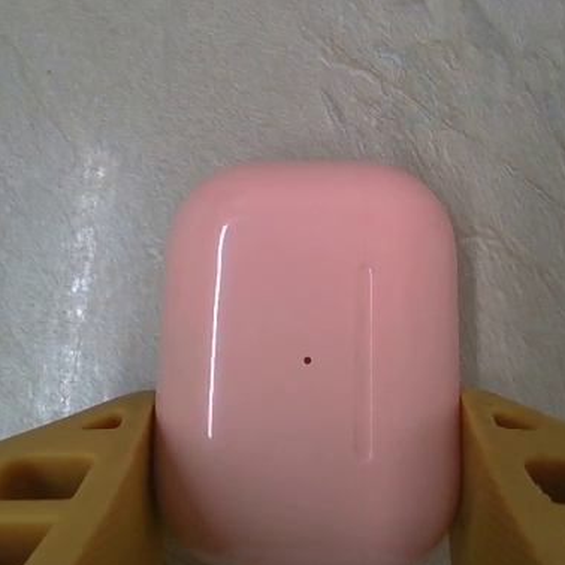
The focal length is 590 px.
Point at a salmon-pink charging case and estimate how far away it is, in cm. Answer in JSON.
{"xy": [307, 449], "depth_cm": 7.8}
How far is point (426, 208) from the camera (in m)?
0.09
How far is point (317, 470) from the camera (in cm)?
7.8
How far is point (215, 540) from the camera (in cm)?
7.8
